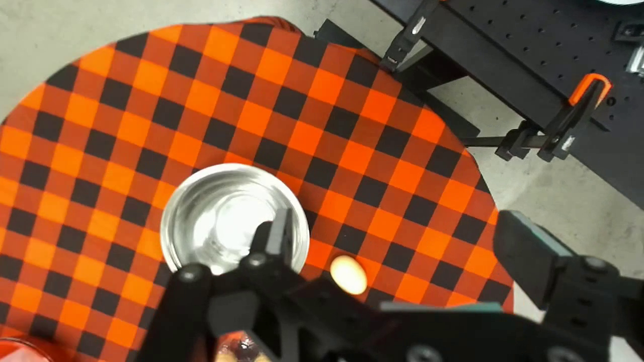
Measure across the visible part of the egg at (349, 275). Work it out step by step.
Physical span ≈ 6.3 cm
Edges: (333, 259), (364, 290)
Span in the image = √((364 − 333)² + (290 − 259)²) = 44 px
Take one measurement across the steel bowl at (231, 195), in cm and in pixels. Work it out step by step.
Physical span ≈ 19.1 cm
Edges: (161, 221), (305, 216)
Span in the image = √((305 − 161)² + (221 − 216)²) = 144 px
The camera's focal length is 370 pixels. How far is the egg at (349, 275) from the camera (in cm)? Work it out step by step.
Distance = focal length × physical span ÷ span in the image = 370 × 6.3 ÷ 44 = 53.0 cm
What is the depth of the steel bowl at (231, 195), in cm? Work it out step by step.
Distance = focal length × physical span ÷ span in the image = 370 × 19.1 ÷ 144 = 49.1 cm
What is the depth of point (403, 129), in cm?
54.6
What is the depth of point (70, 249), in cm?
58.3
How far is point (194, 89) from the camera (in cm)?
54.5
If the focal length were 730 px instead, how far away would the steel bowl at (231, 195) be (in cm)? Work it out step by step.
Distance = focal length × physical span ÷ span in the image = 730 × 19.1 ÷ 144 = 96.8 cm
